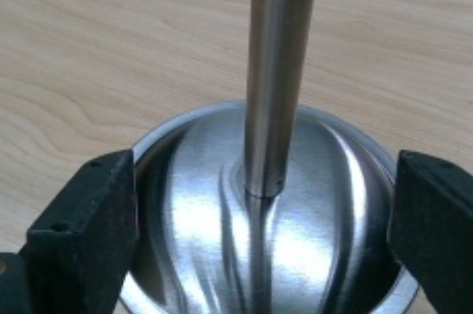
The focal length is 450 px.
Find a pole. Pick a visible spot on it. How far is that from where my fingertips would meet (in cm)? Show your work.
Where the fingertips would meet: pixel (260, 186), depth ≈ 11.2 cm
Pole: pixel (282, 29), depth ≈ 13.2 cm
Forward = object depth - fingertip depth = 13.2 - 11.2 = 2.0 cm
Right of the fingertips ≈ 0.8 cm
Down from the fingertips ≈ -4.5 cm
Distance = sqrt(forward^2 + right^2 + down^2) = sqrt(2.0^2 + 0.8^2 + (-4.5)^2) = 5.0 cm
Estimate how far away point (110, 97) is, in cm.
26.2
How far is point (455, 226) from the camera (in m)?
0.078
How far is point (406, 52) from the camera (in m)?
0.290
